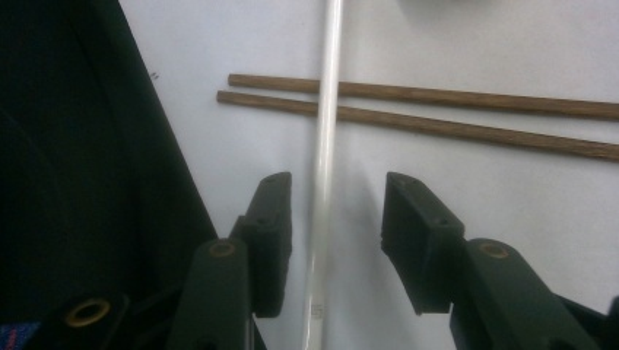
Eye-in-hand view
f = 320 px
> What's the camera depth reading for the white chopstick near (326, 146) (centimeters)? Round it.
Around 12 cm.
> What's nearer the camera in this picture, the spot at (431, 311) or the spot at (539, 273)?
That's the spot at (431, 311).
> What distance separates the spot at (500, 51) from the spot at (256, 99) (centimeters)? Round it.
About 10 cm apart.
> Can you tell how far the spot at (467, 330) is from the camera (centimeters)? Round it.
Estimated at 6 cm.
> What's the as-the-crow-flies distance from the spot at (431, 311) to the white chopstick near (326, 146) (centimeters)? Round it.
Estimated: 7 cm.
